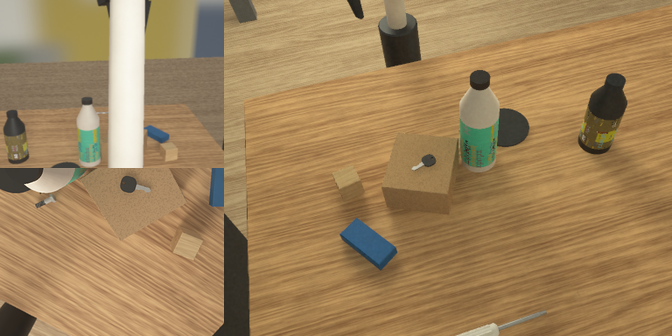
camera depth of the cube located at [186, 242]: 41.9 cm
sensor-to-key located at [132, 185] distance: 36.3 cm
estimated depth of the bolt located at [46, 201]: 43.6 cm
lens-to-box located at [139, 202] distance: 37.4 cm
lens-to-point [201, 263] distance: 47.2 cm
